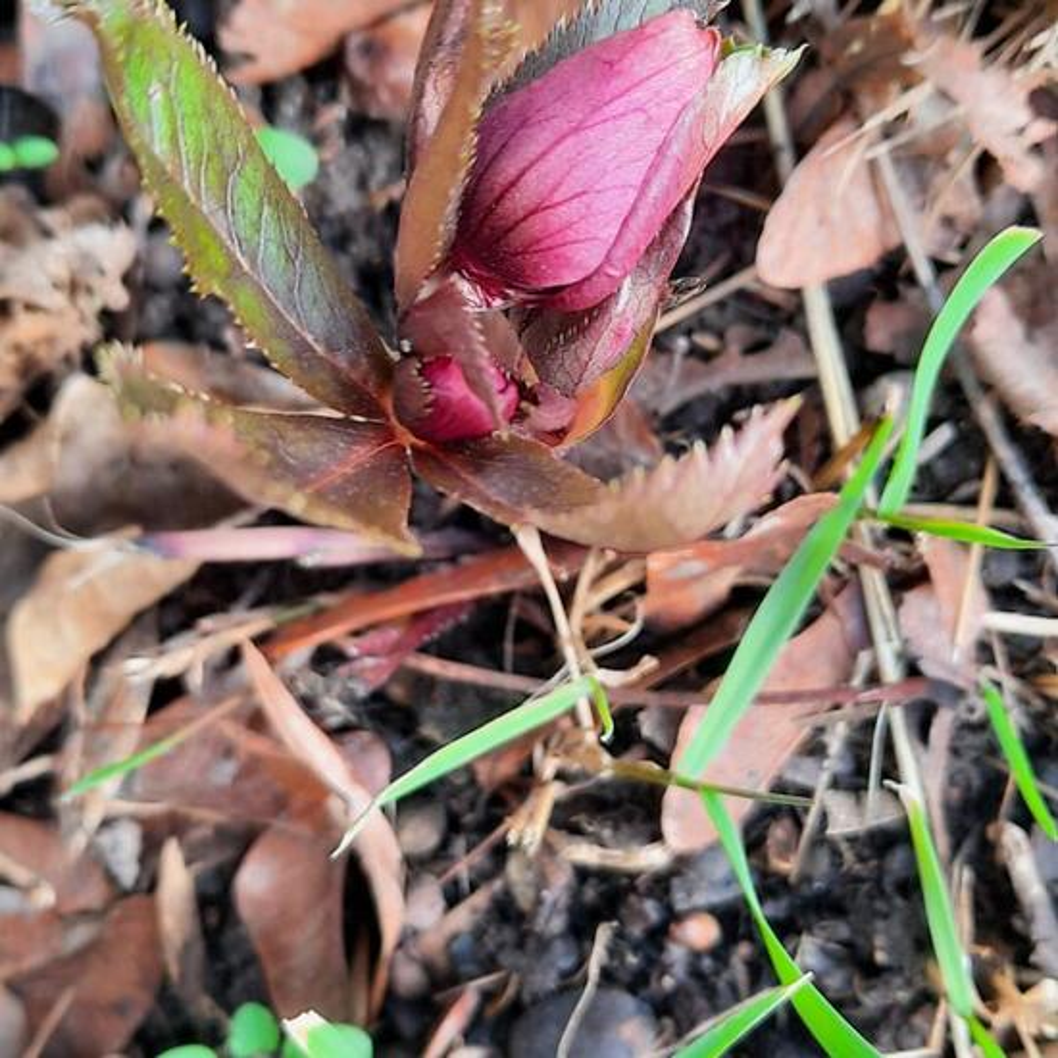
Prompt: Estimate the pink flower bud at (x=587, y=164)'s real width, not how big it looks in the image. I need it in meters.
Response: 0.019 m

Prompt: Along its longest axis, how long is the fallen leaf at (x=354, y=803) in meters?
Response: 0.044 m

Prompt: The fallen leaf at (x=354, y=803): how wide in meters?
Response: 0.012 m

Prompt: open gripper how much for the green grass blade at (x=780, y=612) in meters?
Response: 0.004 m

Prompt: What does the pink flower bud at (x=587, y=164) measure lengthwise in meters?
Response: 0.032 m

